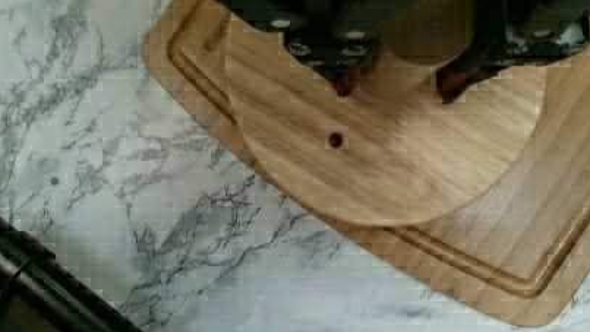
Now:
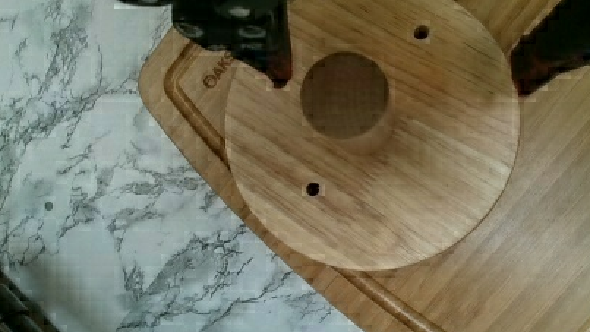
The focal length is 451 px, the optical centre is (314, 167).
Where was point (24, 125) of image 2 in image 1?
[25, 107]
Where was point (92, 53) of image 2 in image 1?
[93, 35]
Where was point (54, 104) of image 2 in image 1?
[56, 85]
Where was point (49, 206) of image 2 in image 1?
[54, 182]
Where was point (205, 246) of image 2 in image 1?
[215, 201]
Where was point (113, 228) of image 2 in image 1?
[121, 195]
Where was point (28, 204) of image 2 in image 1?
[33, 181]
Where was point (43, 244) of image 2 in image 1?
[50, 219]
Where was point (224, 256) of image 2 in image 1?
[234, 209]
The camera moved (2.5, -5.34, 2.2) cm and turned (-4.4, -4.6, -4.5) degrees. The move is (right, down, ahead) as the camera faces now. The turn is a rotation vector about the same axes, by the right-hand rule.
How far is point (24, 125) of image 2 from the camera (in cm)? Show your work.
Match in image 1: (25, 107)
Lens distortion: small
Corrected for the turn = (25, 107) rotated by (4.4, 4.6, 4.5) degrees = (77, 54)
Parallax in y = 54 − 125 = -71 px
Pixels from centre = 54 − 167 = -113 px
Depth = (focal length × move down − pixels from centre × move ahead) / parallax = (451 × (-5.34) − (-113) × 2.2) / (-71) = (-2408.34 − (-248.6)) / (-71) = -2159.74 / (-71) = 30.4 cm
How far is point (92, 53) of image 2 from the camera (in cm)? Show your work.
Match in image 1: (93, 35)
Lens distortion: small
Corrected for the turn = (93, 35) rotated by (4.4, 4.6, 4.5) degrees = (143, -14)
Parallax in y = -14 − 53 = -67 px
Pixels from centre = -14 − 167 = -181 px
Depth = (focal length × move down − pixels from centre × move ahead) / parallax = (451 × (-5.34) − (-181) × 2.2) / (-67) = (-2408.34 − (-398.2)) / (-67) = -2010.14 / (-67) = 30.0 cm
